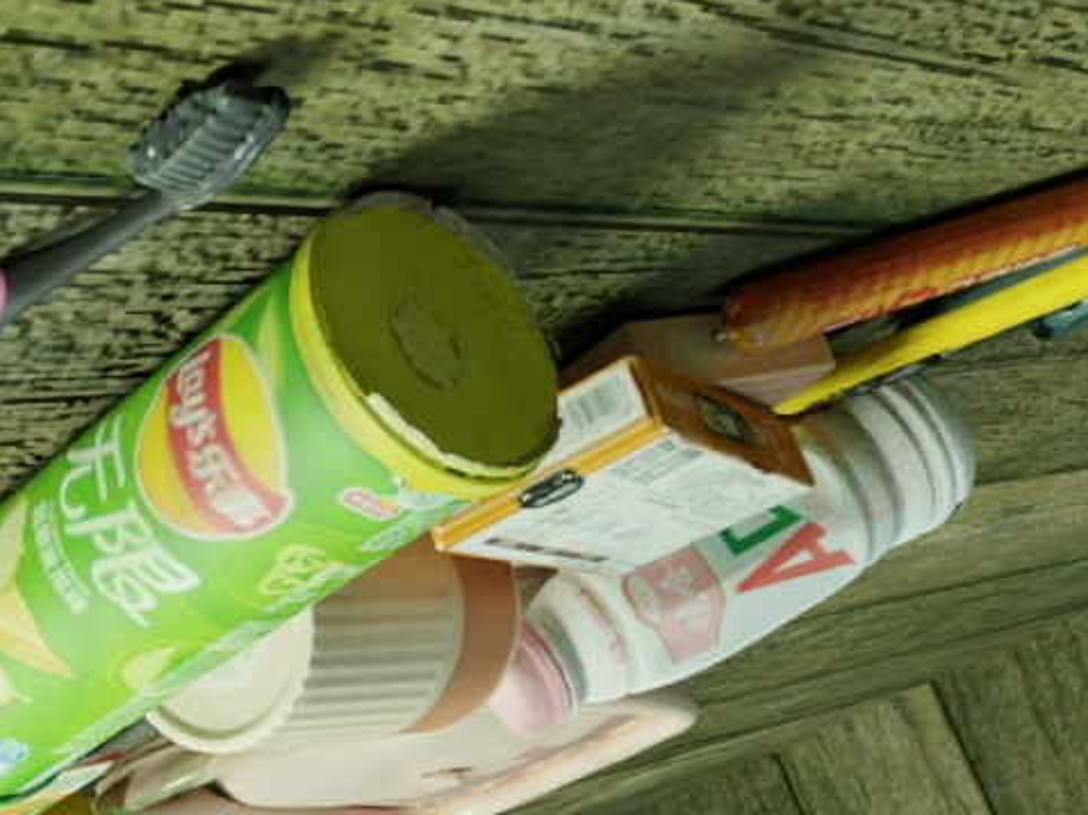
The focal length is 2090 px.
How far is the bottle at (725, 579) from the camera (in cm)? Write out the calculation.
Edges: (486, 710), (958, 416)
True size ~ 20.2 cm
Apparent size = sqrt((958 - 486)**2 + (710 - 416)**2) = 556 px
Distance = focal length * true size / apparent size = 2090 * 20.2 / 556 = 75.9 cm
